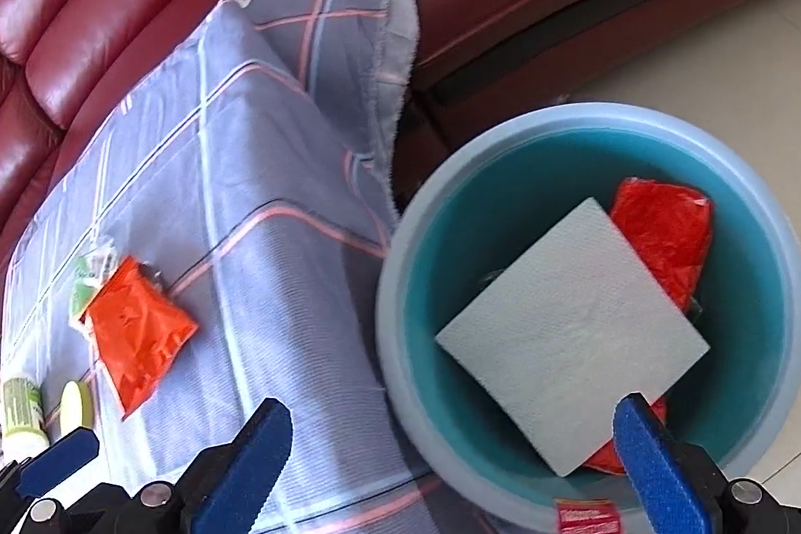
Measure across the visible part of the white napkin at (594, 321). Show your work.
True span ≈ 13.0 cm
Opposite edges: (500, 407), (650, 272)
Apparent span = √((650 − 500)² + (407 − 272)²) = 202 px
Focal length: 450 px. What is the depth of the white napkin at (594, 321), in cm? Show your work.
Distance from the camera = focal length × true span ÷ apparent span = 450 × 13.0 ÷ 202 = 29.0 cm
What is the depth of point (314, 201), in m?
0.261
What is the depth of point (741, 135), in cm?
60.3
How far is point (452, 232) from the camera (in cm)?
27.6
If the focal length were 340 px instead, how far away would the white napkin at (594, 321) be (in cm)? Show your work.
Distance from the camera = focal length × true span ÷ apparent span = 340 × 13.0 ÷ 202 = 21.9 cm
